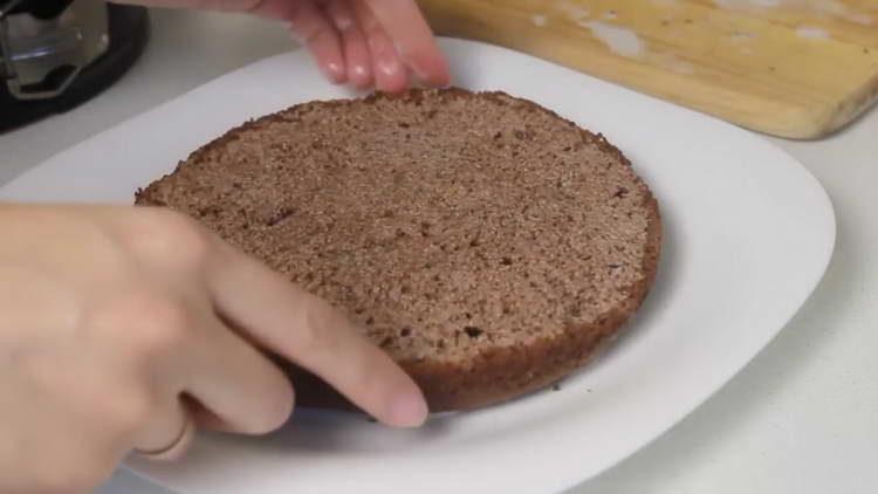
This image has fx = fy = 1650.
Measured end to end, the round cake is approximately 0.190 m.
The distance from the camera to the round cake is 0.601 m.
